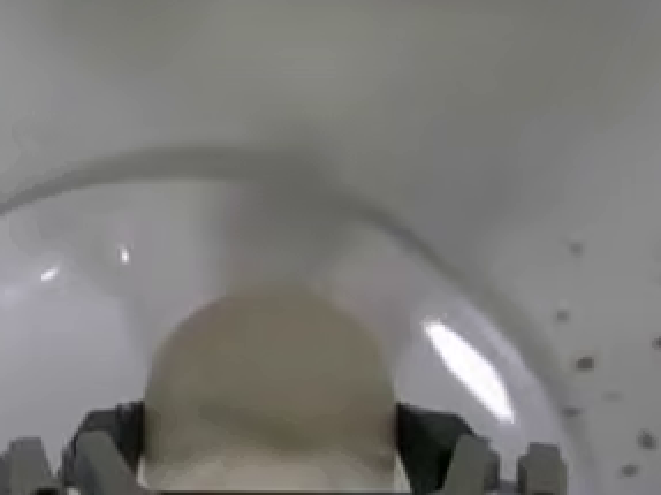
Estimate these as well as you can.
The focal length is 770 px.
Distance between the spot at column 535, row 203 and the spot at column 553, row 104 please
Answer in centimeters.
4.8
Which one is more distant from the lens: the spot at column 365, row 40 or the spot at column 215, row 206?
spot at column 365, row 40
How far away does the spot at column 553, row 104 sit from the point where this was shot, in centimeters?
35.8
